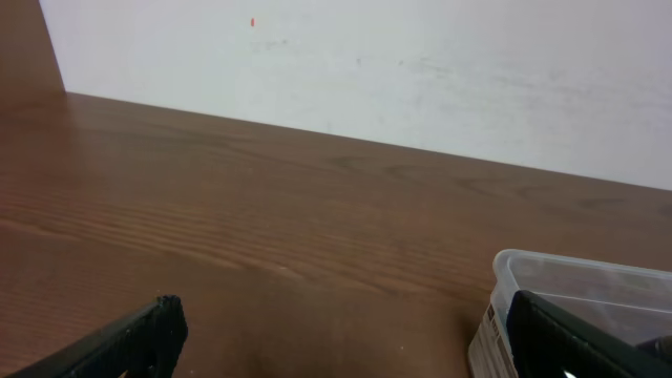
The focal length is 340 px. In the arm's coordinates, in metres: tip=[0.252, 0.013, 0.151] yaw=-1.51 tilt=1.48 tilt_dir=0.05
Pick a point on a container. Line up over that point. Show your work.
Container: pixel (616, 295)
Going straight down, the gripper lands: below the image
Gap right in the image ≈ 0.219 m
Gap up in the image ≈ 0.108 m
Image right, in the arm's axes = (cos(yaw), sin(yaw)) = (cos(-1.51), sin(-1.51)) = (0.061, -0.998)
Image up, in the arm's axes = (-sin(yaw), cos(yaw)) = (0.998, 0.061)
Move = gap right × image right + gap up × image up = 0.219 × (0.061, -0.998) + 0.108 × (0.998, 0.061) = (0.121, -0.212) m
Goal = tip + move = (0.252, 0.013) + (0.121, -0.212) = (0.373, -0.199) m
Distance to move = √(0.121² + (-0.212)²) = 0.244 m
Lined up already (within 0.02 m)? 0.244 ≥ 0.02, so no
